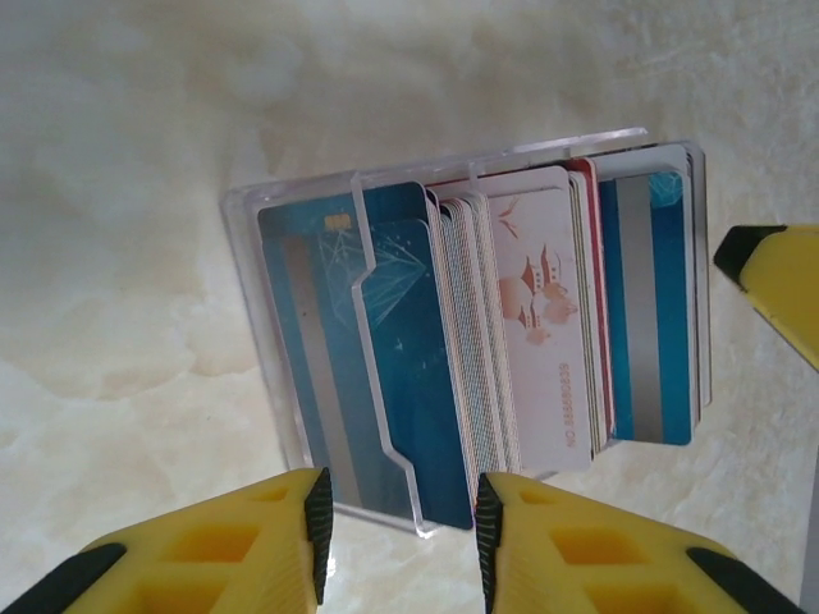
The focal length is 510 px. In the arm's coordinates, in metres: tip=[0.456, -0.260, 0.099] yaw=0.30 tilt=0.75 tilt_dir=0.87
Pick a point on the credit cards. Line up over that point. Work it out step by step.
Credit cards: at (539, 321)
Where the gripper would land: (249, 406)
Offset right in the image: about 0.059 m
Offset up in the image: about 0.028 m
Image right, in the arm's axes = (cos(yaw), sin(yaw)) = (cos(0.30), sin(0.30)) = (0.955, 0.296)
Image up, in the arm's axes = (-sin(yaw), cos(yaw)) = (-0.296, 0.955)
Move = offset right * image right + offset up * image up = 0.059 * (0.955, 0.296) + 0.028 * (-0.296, 0.955) = (0.048, 0.044) m
Goal = tip + move = (0.456, -0.260) + (0.048, 0.044) = (0.504, -0.216) m
Distance to move = sqrt(0.048^2 + 0.044^2) = 0.065 m
Lined up before moving (within 0.02 m)? 0.065 >= 0.02, so no
